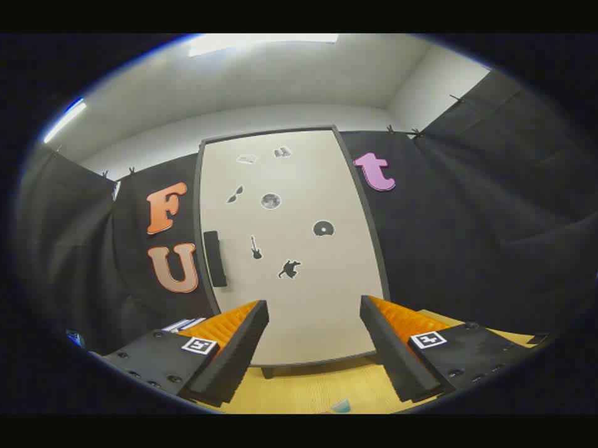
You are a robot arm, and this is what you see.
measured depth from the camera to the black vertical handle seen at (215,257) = 0.38 m
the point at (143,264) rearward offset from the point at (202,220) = 0.43 m
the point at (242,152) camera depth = 0.50 m
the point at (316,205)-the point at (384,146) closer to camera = the point at (316,205)
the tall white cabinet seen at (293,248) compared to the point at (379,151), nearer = the tall white cabinet seen at (293,248)
